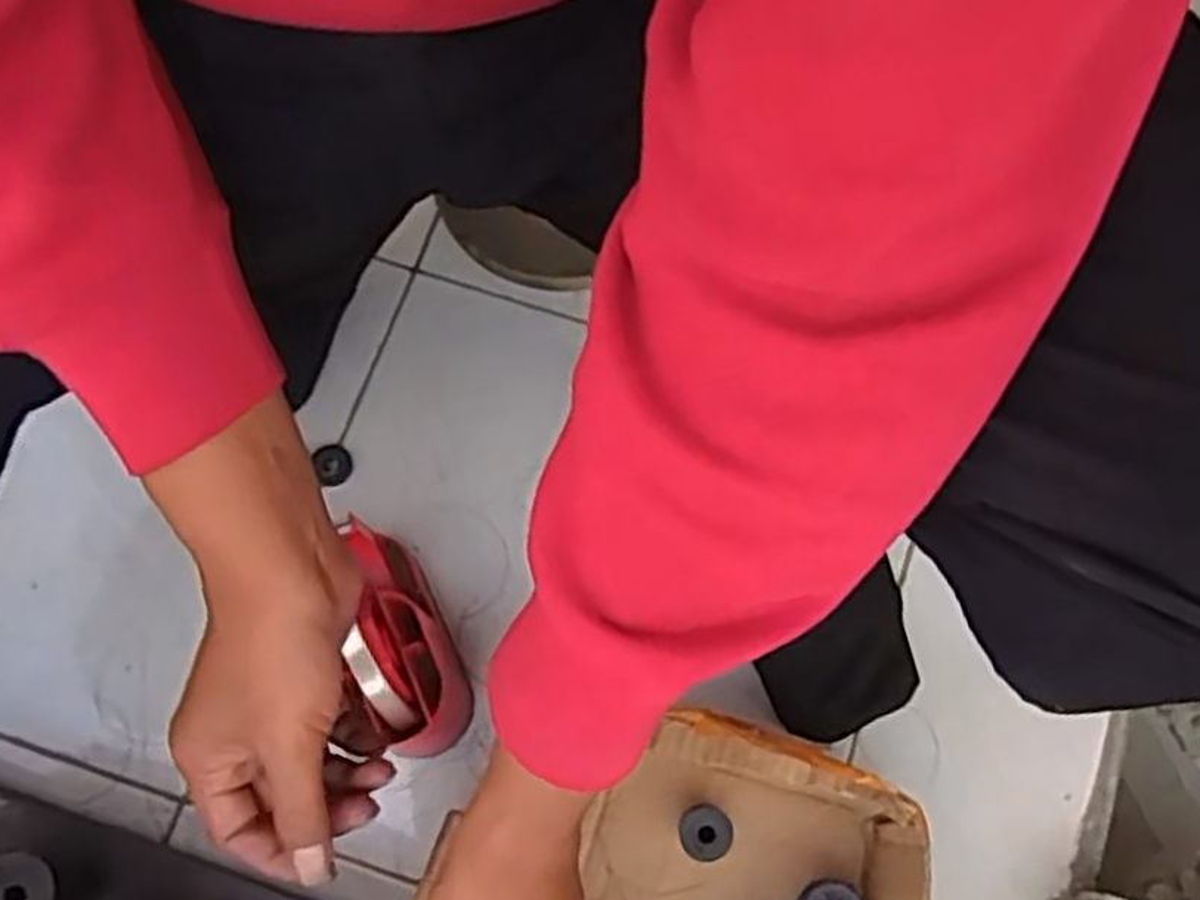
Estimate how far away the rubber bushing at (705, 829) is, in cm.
68.5
